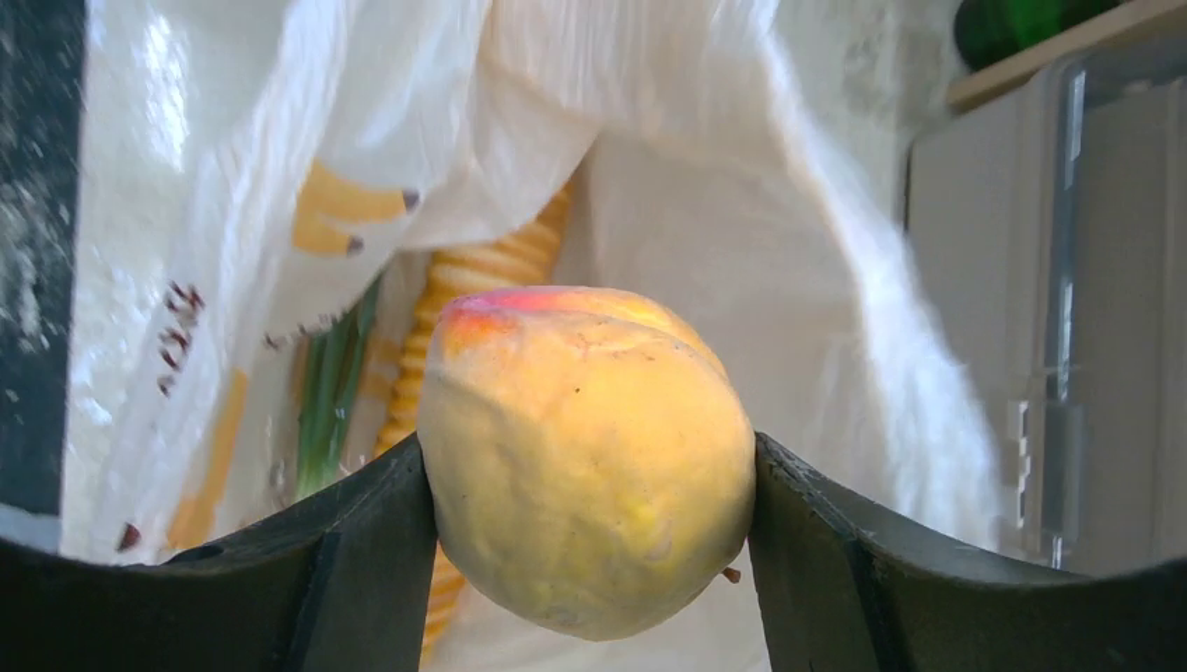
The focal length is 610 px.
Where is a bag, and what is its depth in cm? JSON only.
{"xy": [398, 118], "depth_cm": 17.6}
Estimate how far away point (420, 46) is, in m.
0.176
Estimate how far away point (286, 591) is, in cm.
7.0
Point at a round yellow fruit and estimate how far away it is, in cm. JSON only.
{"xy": [587, 434], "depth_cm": 10.9}
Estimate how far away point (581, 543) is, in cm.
11.1
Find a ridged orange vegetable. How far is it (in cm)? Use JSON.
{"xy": [496, 273], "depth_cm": 23.9}
